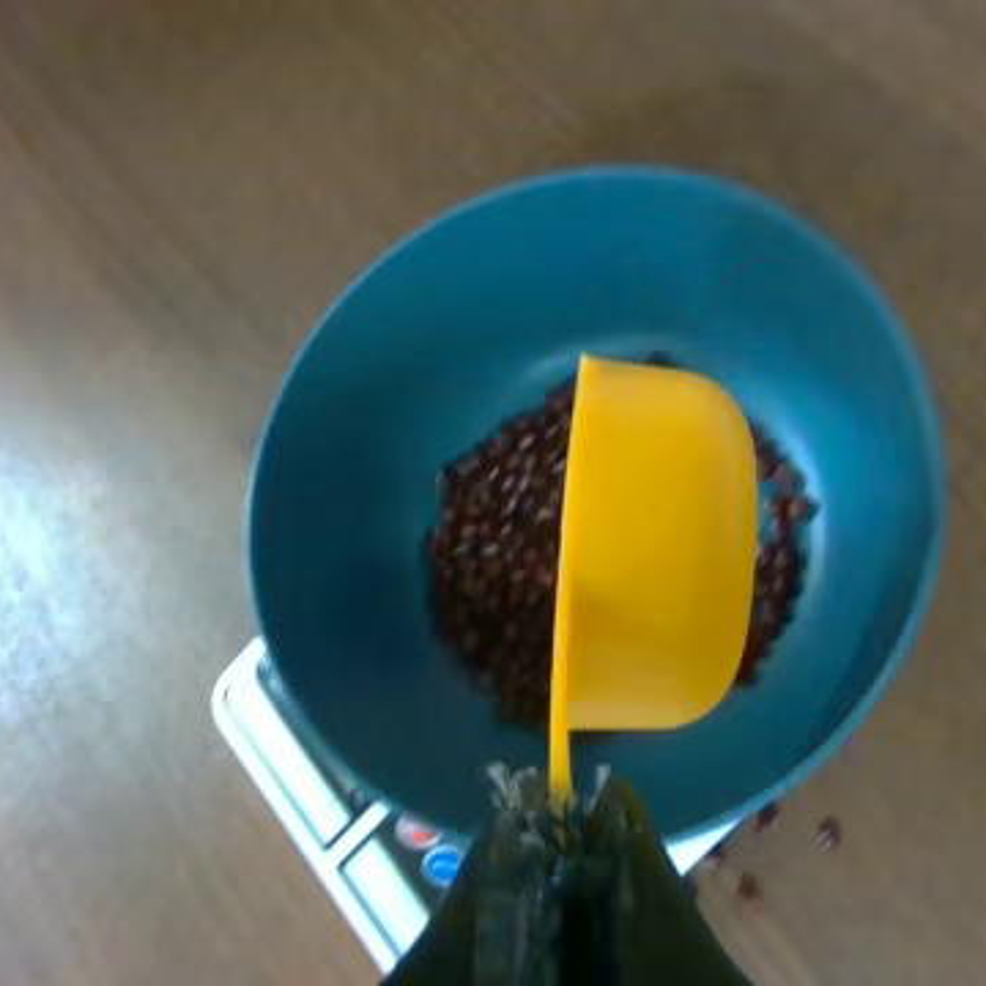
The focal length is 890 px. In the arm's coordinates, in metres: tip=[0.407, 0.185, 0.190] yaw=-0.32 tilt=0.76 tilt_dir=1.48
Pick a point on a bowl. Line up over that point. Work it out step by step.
Bowl: at (609, 261)
Spot straight below the gripper: (688, 793)
Offset right in the picture ≈ -0.018 m
Offset up in the picture ≈ 0.144 m
Picture right, in the arm's axes = (cos(yaw), sin(yaw)) = (cos(-0.32), sin(-0.32)) = (0.949, -0.315)
Picture up, in the arm's axes = (-sin(yaw), cos(yaw)) = (0.315, 0.949)
Move = offset right × picture right + offset up × picture up = -0.018 × (0.949, -0.315) + 0.144 × (0.315, 0.949) = (0.028, 0.142) m
Target = tip + move = (0.407, 0.185) + (0.028, 0.142) = (0.435, 0.327) m
Length of the move = √(0.028² + 0.142²) = 0.145 m
Already lined up (within 0.02 m)? 0.145 ≥ 0.02, so no
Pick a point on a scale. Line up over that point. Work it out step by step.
Scale: at (384, 861)
Spot straight below the gripper: (688, 793)
Offset right in the picture ≈ -0.103 m
Offset up in the picture ≈ -0.024 m
Picture right, in the arm's axes = (cos(yaw), sin(yaw)) = (cos(-0.32), sin(-0.32)) = (0.949, -0.315)
Picture up, in the arm's axes = (-sin(yaw), cos(yaw)) = (0.315, 0.949)
Move = offset right × picture right + offset up × picture up = -0.103 × (0.949, -0.315) + (-0.024) × (0.315, 0.949) = (-0.105, 0.010) m
Target = tip + move = (0.407, 0.185) + (-0.105, 0.010) = (0.302, 0.195) m
Length of the move = √((-0.105)² + 0.010²) = 0.105 m
Already lined up (within 0.02 m)? 0.105 ≥ 0.02, so no
